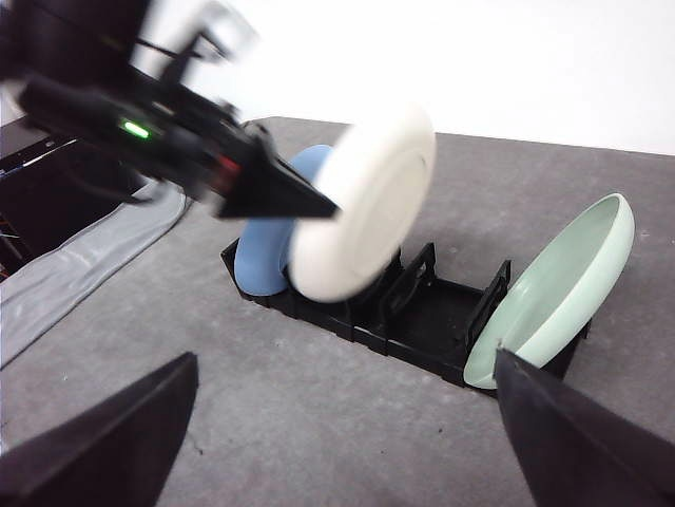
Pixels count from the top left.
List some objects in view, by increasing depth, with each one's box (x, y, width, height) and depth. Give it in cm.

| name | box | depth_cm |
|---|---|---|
| gray cloth | [1, 119, 674, 388] | 48.6 |
| blue plate | [234, 145, 98, 151] | 51.1 |
| black dish rack | [221, 240, 370, 156] | 53.0 |
| gray cloth | [0, 182, 187, 185] | 76.4 |

